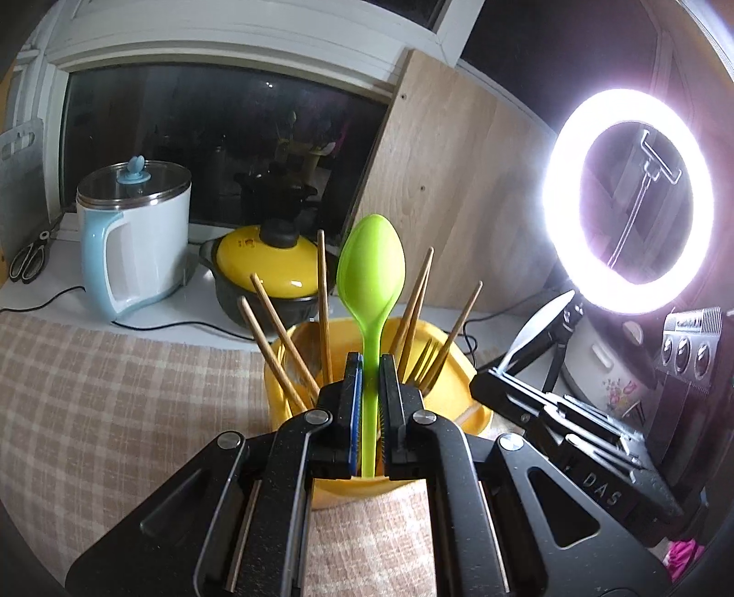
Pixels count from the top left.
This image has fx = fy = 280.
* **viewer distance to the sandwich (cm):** Sandwich not visible
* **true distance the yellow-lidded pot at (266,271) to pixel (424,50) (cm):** 40
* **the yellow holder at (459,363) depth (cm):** 21
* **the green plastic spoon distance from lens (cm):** 13
